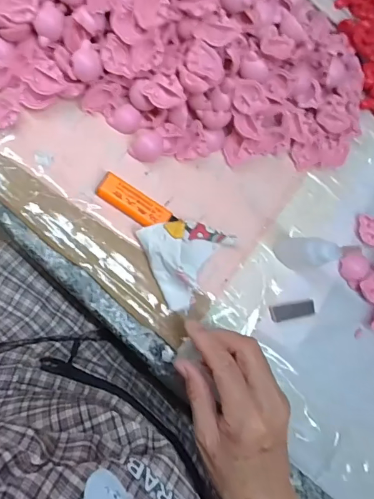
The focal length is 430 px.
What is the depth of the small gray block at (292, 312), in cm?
40.1
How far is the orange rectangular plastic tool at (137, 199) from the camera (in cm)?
39.1
